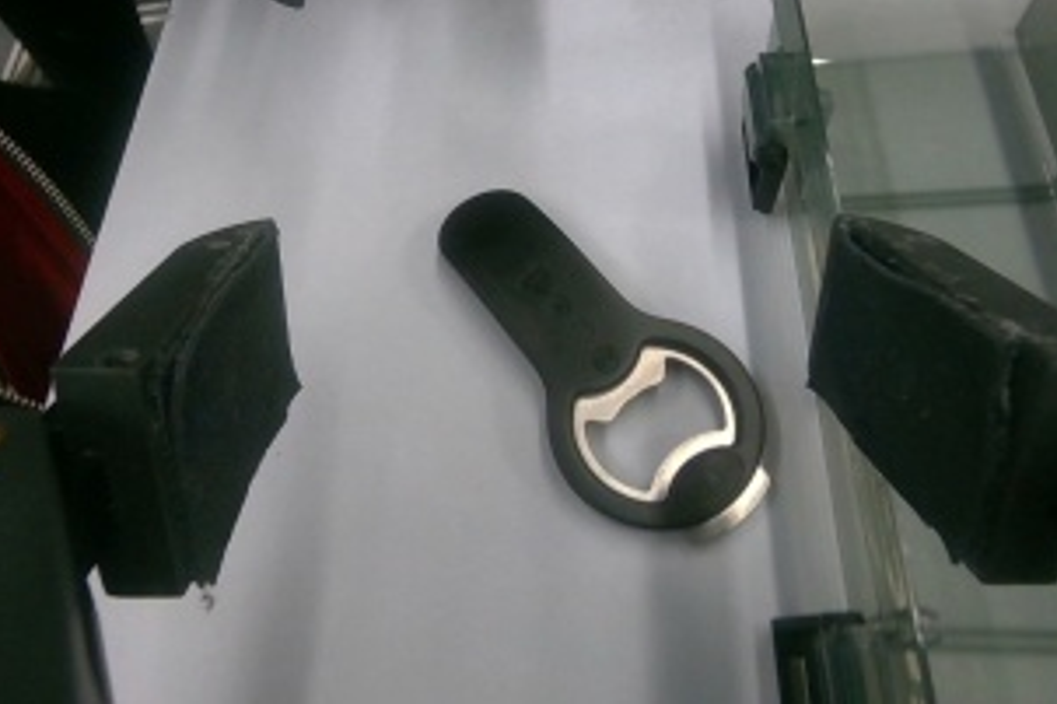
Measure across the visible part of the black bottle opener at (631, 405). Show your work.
Real size: about 7.9 cm
Edge pixels: (470, 286), (757, 499)
Size in the image = sqrt((757 - 470)^2 + (499 - 286)^2) = 357 px
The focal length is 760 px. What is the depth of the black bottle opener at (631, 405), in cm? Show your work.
Depth = focal length * real size / size in the image = 760 * 7.9 / 357 = 16.8 cm
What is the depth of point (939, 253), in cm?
8.8
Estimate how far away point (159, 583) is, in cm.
7.3
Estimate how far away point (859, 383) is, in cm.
9.4
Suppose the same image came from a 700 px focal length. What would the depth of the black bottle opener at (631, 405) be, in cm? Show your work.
Depth = focal length * real size / size in the image = 700 * 7.9 / 357 = 15.5 cm
